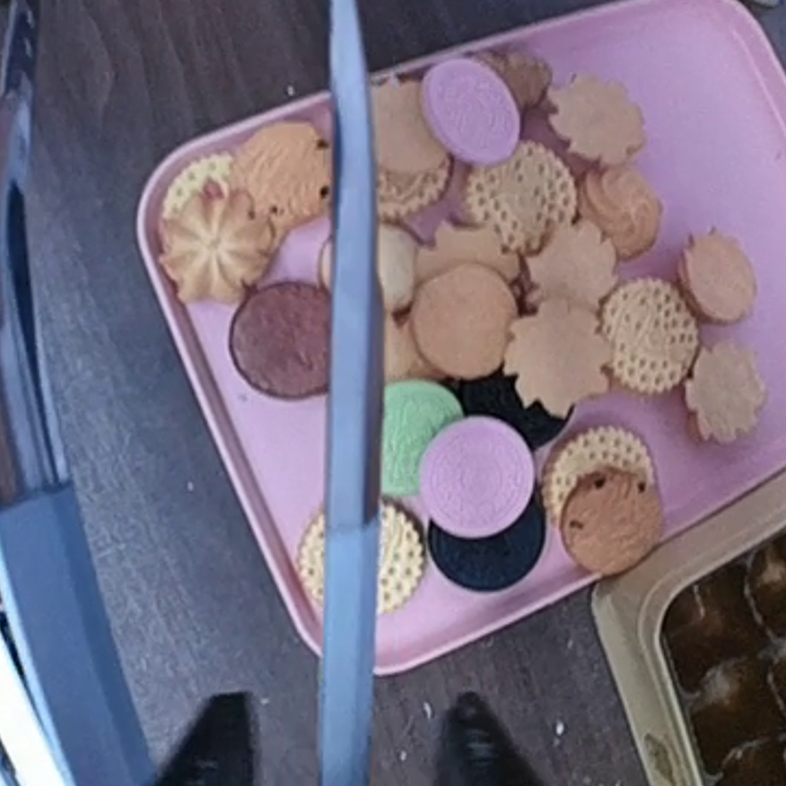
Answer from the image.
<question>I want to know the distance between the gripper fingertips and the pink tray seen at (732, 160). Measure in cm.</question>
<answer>about 31.1 centimetres</answer>
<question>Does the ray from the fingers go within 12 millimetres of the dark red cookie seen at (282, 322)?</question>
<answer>no</answer>
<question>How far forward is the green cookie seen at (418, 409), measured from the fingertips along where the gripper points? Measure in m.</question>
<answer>about 0.170 metres</answer>
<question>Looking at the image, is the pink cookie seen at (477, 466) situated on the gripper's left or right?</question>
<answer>right</answer>
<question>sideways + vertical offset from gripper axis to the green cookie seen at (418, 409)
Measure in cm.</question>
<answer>2.8 centimetres right, 4.7 centimetres down</answer>
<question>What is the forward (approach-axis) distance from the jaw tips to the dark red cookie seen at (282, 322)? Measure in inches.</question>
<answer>about 7.3 inches</answer>
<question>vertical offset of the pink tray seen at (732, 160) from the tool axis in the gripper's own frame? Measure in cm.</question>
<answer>3.6 centimetres up</answer>
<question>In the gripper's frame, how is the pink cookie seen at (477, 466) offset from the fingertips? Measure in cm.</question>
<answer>5.0 centimetres right, 6.5 centimetres down, 16.0 centimetres forward</answer>
